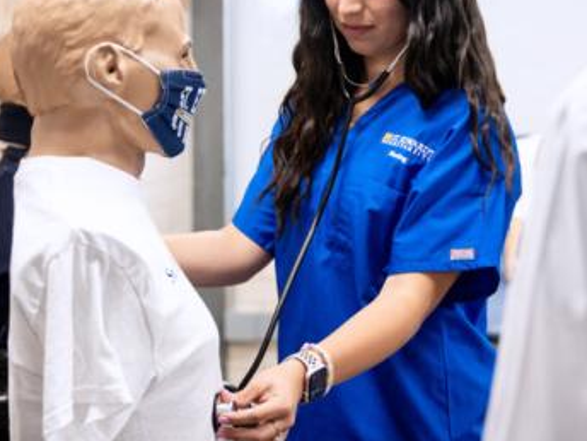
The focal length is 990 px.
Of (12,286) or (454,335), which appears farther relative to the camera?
(454,335)

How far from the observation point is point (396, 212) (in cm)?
143

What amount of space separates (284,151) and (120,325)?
0.63 meters

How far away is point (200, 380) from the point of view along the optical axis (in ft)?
3.44

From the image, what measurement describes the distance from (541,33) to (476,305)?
3.44 metres

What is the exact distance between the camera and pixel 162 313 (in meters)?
1.00

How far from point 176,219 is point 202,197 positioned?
0.98 feet

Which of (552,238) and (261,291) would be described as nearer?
(552,238)

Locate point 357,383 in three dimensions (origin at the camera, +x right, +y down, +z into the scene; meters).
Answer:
(0.09, 0.24, 1.45)

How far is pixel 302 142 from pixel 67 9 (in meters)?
0.55

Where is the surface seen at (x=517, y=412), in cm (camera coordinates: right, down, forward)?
(15, 13, 67)

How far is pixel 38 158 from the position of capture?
1.08 meters

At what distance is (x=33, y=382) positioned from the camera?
1.00m

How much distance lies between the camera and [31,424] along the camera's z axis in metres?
1.01

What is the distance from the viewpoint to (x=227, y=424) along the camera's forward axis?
1.09 meters

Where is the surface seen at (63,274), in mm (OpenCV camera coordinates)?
(-216, 50, 948)

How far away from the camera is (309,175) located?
1.51 m

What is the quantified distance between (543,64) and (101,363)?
13.3 ft

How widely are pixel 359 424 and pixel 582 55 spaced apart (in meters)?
3.63

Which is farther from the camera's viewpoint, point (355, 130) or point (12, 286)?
point (355, 130)

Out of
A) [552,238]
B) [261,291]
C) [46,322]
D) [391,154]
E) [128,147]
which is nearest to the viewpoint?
[552,238]

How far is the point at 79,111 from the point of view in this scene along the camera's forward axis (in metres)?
1.09

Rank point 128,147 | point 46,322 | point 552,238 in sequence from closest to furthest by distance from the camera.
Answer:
point 552,238 < point 46,322 < point 128,147
